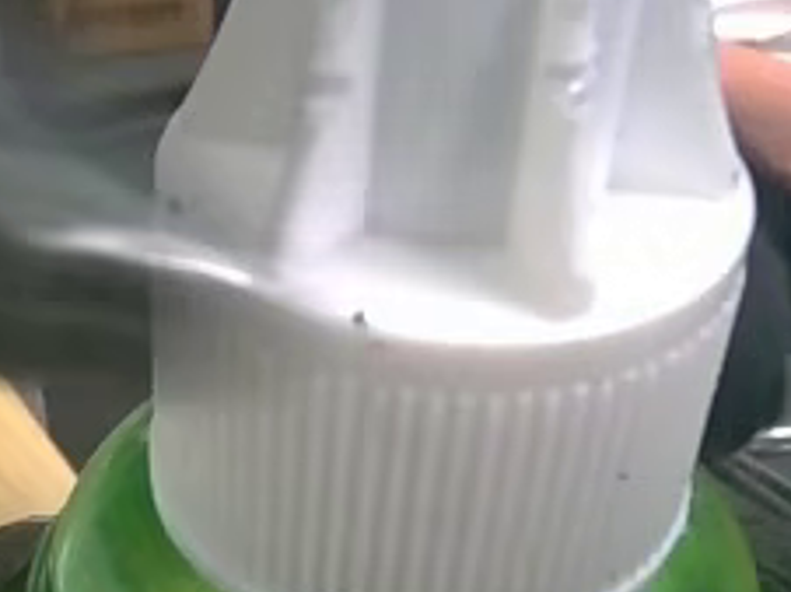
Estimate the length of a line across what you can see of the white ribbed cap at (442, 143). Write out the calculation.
Actual size ~ 2.4 cm
Edges: (166, 137), (733, 151)
Size in pixels = sqrt((733 - 166)**2 + (151 - 137)**2) = 567 px
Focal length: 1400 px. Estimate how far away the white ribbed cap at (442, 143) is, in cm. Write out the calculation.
Distance = focal length * actual size / size in pixels = 1400 * 2.4 / 567 = 5.9 cm
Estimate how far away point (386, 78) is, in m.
0.055
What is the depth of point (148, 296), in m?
0.060
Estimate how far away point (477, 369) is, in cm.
5.4
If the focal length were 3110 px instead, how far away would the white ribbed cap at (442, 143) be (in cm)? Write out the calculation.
Distance = focal length * actual size / size in pixels = 3110 * 2.4 / 567 = 13.2 cm
